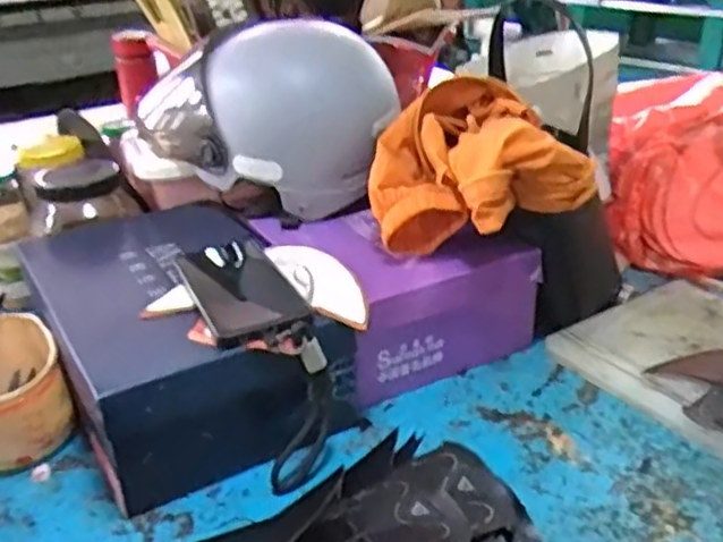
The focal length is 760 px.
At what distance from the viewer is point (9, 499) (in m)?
0.598

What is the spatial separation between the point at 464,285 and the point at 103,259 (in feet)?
1.145

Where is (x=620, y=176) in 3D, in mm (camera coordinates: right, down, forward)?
(334, -122, 983)

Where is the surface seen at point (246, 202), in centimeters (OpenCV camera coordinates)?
(-12.5, -7.4, 82.6)

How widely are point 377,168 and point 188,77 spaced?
1.101ft

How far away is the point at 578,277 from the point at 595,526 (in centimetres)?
27.8

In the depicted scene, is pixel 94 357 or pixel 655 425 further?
pixel 655 425

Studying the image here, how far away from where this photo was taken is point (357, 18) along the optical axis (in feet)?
3.794

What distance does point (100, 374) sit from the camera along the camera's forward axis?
1.760 ft

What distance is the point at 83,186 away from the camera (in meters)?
0.859

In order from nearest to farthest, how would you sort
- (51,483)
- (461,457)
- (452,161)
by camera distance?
1. (461,457)
2. (51,483)
3. (452,161)

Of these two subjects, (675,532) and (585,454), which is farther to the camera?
(585,454)

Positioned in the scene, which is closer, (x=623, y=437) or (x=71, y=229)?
(x=623, y=437)

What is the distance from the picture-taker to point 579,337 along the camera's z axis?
753mm

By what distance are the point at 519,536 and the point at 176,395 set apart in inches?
10.18

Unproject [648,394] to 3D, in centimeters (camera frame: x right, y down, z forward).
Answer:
(25.0, 10.7, 66.4)

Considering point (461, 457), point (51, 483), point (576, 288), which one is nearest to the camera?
point (461, 457)

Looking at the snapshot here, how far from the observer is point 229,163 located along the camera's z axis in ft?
2.621

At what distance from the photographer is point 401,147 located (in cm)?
75.9

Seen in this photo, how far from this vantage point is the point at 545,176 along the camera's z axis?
26.01 inches

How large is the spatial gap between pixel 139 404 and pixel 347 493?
16.0cm

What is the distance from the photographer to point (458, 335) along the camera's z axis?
72.2 centimetres

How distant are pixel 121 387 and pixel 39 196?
40.6 cm
